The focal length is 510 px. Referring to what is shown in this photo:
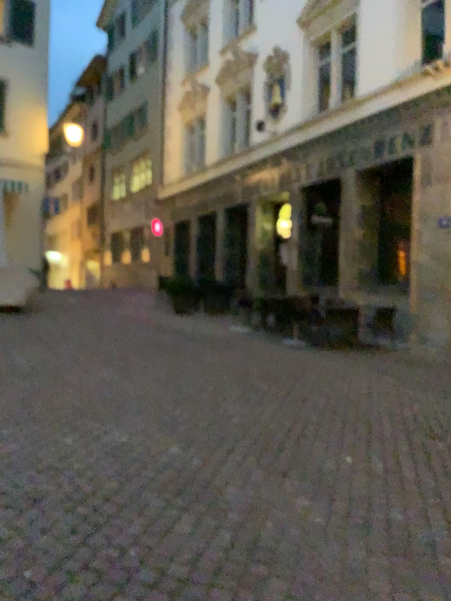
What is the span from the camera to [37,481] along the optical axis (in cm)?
288

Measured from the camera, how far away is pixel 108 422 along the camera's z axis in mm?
3928

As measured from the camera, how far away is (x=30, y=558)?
2.18 metres

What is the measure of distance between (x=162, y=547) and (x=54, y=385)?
8.99ft

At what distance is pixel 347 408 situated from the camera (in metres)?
4.94

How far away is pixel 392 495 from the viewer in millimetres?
3111

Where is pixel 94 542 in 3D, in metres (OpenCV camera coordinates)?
(-0.60, 1.15, 2.35)

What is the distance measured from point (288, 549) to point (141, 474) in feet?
3.49

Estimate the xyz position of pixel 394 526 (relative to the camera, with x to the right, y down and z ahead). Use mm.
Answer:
(917, 1252, 2740)

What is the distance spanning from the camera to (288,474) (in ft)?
10.9

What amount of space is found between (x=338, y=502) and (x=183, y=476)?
0.94 m

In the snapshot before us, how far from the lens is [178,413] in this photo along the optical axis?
4.33 meters

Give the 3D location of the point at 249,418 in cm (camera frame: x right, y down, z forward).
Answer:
(21, 107, 440)

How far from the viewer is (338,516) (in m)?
2.79

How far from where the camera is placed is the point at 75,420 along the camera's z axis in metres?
3.90
